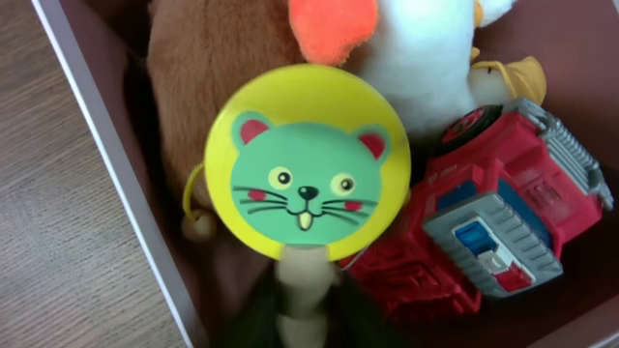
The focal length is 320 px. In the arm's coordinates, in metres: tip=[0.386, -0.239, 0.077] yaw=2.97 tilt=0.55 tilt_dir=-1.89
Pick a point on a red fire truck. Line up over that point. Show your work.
Red fire truck: at (493, 232)
Spot straight below the gripper: (306, 285)
Error right in the image ≈ 0.062 m
Error up in the image ≈ 0.016 m
Image right, in the arm's axes = (cos(yaw), sin(yaw)) = (cos(2.97), sin(2.97)) = (-0.985, 0.171)
Image up, in the arm's axes = (-sin(yaw), cos(yaw)) = (-0.171, -0.985)
Move = error right × image right + error up × image up = 0.062 × (-0.985, 0.171) + 0.016 × (-0.171, -0.985) = (-0.064, -0.005) m
Target = tip + move = (0.386, -0.239) + (-0.064, -0.005) = (0.322, -0.244) m
Distance to move = √((-0.064)² + (-0.005)²) = 0.064 m
Already lined up (within 0.02 m)? 0.064 ≥ 0.02, so no
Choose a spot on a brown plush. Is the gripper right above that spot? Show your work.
Brown plush: at (209, 78)
Spot straight below the gripper: (306, 285)
Error right in the image ≈ -0.031 m
Error up in the image ≈ 0.063 m
Image right, in the arm's axes = (cos(yaw), sin(yaw)) = (cos(2.97), sin(2.97)) = (-0.985, 0.171)
Image up, in the arm's axes = (-sin(yaw), cos(yaw)) = (-0.171, -0.985)
Move = error right × image right + error up × image up = -0.031 × (-0.985, 0.171) + 0.063 × (-0.171, -0.985) = (0.020, -0.067) m
Target = tip + move = (0.386, -0.239) + (0.020, -0.067) = (0.406, -0.306) m
Distance to move = √(0.020² + (-0.067)²) = 0.070 m
Lined up (within 0.02 m)? 0.070 ≥ 0.02, so no
